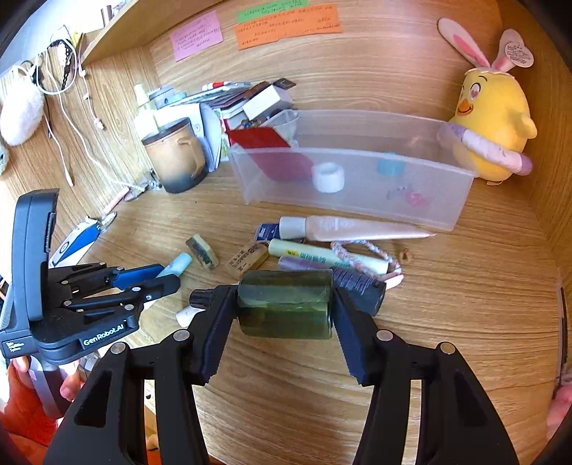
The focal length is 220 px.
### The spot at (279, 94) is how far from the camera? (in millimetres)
approx. 334 mm

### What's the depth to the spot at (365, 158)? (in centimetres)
approx. 18 cm

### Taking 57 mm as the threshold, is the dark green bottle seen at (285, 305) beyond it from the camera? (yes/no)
yes

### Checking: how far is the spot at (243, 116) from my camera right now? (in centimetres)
approx. 38 cm

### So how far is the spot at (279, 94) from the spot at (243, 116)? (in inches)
approx. 3 in

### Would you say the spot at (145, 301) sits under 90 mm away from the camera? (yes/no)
no

